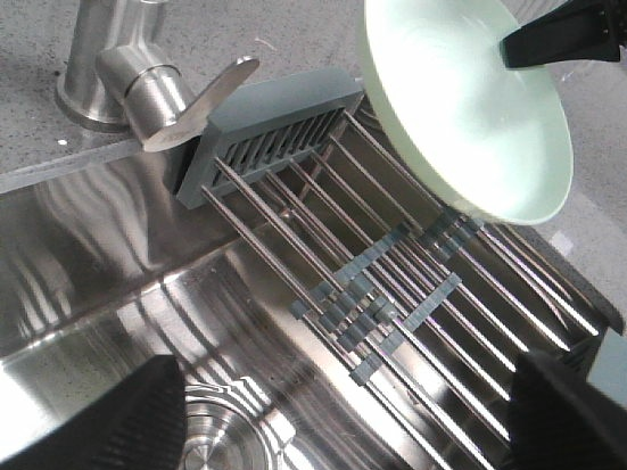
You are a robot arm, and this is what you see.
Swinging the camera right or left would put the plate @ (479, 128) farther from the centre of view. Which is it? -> left
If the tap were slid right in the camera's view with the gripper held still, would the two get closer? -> yes
